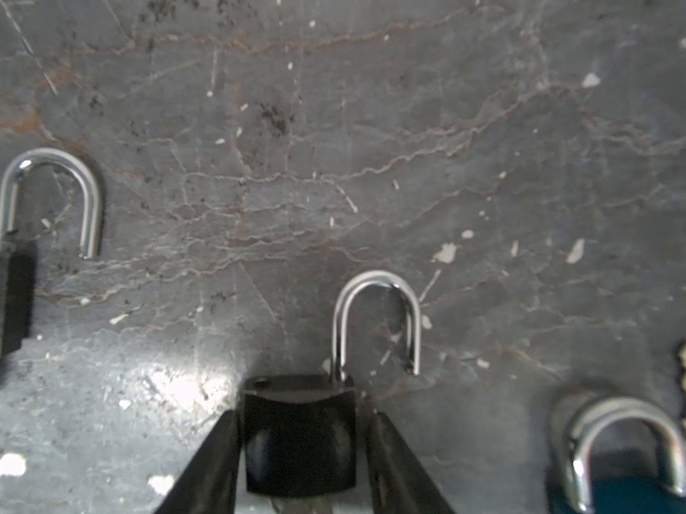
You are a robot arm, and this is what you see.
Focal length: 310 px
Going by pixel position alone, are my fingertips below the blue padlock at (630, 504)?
No.
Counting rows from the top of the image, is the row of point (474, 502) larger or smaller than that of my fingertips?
The row number is larger for point (474, 502).
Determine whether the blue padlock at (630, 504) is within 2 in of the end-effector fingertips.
No.
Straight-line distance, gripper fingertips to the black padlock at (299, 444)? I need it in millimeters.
The black padlock at (299, 444) is 12 mm away.
